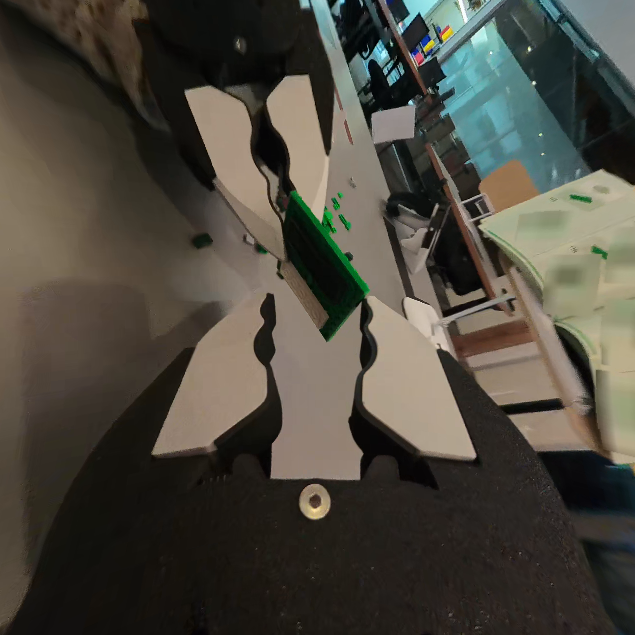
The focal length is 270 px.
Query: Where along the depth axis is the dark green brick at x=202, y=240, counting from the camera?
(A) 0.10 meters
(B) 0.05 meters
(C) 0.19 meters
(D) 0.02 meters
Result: C
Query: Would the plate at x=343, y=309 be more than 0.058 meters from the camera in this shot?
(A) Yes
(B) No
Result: A
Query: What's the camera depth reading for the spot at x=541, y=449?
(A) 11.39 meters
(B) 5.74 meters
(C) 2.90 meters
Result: C
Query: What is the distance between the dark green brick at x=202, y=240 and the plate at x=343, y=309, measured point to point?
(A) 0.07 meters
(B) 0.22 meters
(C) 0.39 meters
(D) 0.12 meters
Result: D
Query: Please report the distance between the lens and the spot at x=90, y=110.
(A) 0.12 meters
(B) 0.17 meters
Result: B
